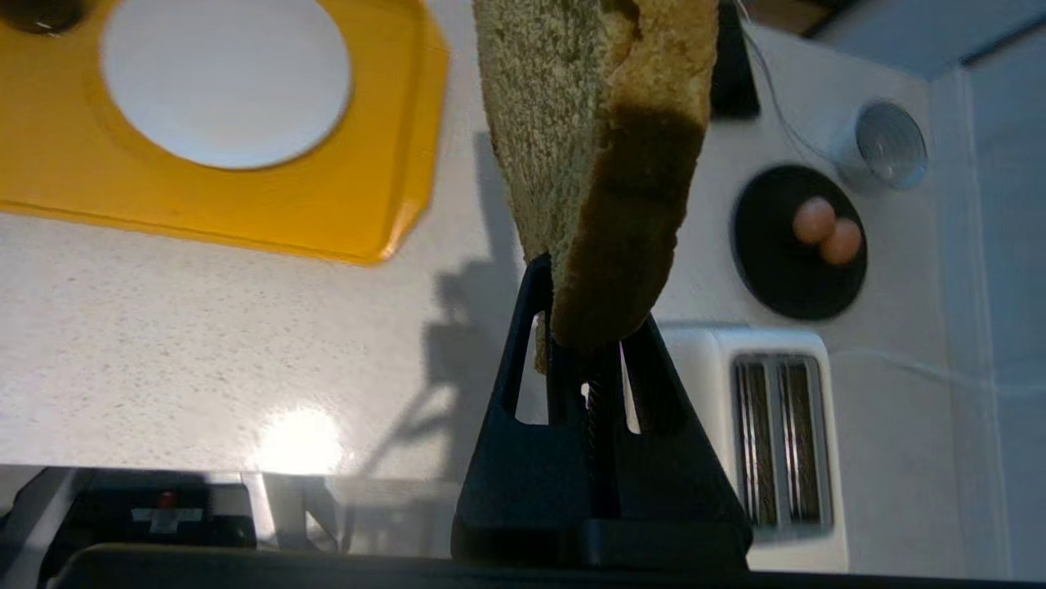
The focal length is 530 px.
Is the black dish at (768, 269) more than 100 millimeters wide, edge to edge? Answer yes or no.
yes

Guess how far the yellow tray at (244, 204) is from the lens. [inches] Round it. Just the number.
19

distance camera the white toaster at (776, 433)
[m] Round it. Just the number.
0.42

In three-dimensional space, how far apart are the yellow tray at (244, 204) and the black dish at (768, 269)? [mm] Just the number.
545

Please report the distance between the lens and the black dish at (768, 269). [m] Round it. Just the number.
0.59

